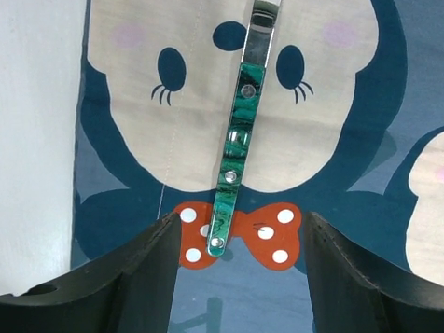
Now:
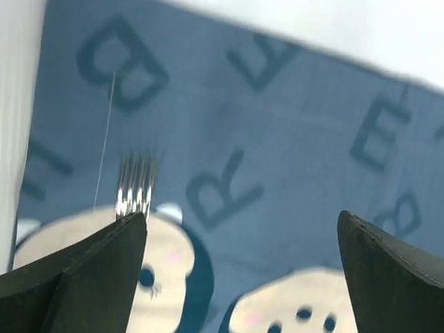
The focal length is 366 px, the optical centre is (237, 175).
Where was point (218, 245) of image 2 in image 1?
[427, 20]
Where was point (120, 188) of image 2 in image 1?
out of view
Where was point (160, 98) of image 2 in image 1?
out of view
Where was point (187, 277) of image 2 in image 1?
[359, 75]
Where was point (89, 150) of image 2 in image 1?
out of view
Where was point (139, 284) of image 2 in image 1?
[277, 78]
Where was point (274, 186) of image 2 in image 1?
out of view
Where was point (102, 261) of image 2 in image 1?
on the gripper
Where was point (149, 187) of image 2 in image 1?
out of view
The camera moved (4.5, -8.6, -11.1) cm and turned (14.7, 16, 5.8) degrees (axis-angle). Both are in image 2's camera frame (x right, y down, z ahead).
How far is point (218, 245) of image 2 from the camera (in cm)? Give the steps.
Same point in image 1: (427, 20)
Lens distortion: small
Without the rotation = (427, 20) rotated by (-14.7, -16, -5.8) degrees = (293, 120)
Parallax in y = 120 - 245 = -125 px
Pixels from centre = 120 - 175 = -55 px
Depth = (focal length * move down - pixels from centre * move ahead) / parallax = (366 * (-8.6) - (-55) * (-11.1)) / (-125) = (-3147.6 - 610.5) / (-125) = -3758.1 / (-125) = 30.1 cm
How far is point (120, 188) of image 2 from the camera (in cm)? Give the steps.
Same point in image 1: out of view, so can't triangulate
Depth by eye ~ 26.4 cm
